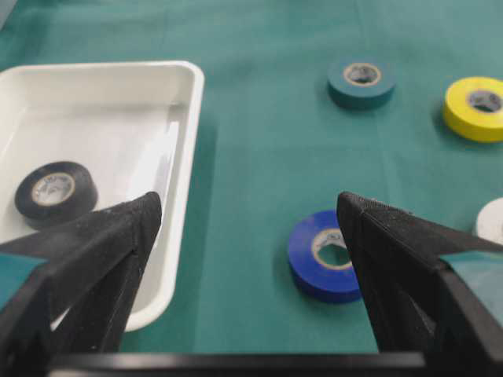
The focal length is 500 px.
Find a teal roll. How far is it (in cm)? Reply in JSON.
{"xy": [360, 80], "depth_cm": 53.1}
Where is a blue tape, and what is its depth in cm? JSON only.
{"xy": [327, 284], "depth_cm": 37.0}
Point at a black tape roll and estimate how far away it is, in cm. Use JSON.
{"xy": [58, 192], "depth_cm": 44.6}
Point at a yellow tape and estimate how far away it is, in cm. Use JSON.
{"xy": [474, 98], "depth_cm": 49.4}
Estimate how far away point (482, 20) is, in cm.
60.7
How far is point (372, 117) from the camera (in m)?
0.509
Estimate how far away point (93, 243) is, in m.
0.111
